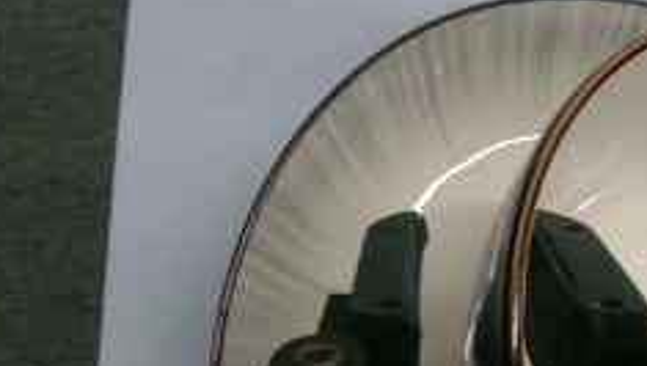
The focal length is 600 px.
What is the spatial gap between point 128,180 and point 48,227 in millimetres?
671

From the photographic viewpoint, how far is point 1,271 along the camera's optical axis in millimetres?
739

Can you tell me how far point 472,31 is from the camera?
13.9cm

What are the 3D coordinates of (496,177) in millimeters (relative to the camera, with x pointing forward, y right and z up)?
(148, 44, 2)

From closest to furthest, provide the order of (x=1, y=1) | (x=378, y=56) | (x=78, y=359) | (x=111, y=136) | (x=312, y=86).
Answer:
(x=378, y=56)
(x=312, y=86)
(x=78, y=359)
(x=111, y=136)
(x=1, y=1)

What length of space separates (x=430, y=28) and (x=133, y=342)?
9.5 centimetres

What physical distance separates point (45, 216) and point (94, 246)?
0.070m

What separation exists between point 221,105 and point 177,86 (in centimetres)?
1.2

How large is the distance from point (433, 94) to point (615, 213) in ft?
0.165

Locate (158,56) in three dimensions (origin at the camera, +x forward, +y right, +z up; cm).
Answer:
(16.5, -4.2, 3.2)

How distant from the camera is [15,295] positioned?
729 mm

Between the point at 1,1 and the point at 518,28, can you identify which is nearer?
the point at 518,28

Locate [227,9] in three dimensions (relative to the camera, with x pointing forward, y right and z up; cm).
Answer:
(17.3, -2.5, 4.7)

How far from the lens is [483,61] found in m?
0.144

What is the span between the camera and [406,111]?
138 mm

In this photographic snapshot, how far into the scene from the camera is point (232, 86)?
16.3cm

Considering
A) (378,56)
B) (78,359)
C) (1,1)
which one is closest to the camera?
(378,56)

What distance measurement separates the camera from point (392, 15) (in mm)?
176

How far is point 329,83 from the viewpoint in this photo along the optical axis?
166 millimetres

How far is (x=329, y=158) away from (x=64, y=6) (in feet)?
2.815

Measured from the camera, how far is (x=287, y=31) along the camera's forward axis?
0.562ft

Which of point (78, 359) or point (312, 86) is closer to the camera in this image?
point (312, 86)

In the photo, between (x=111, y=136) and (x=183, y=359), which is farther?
(x=111, y=136)
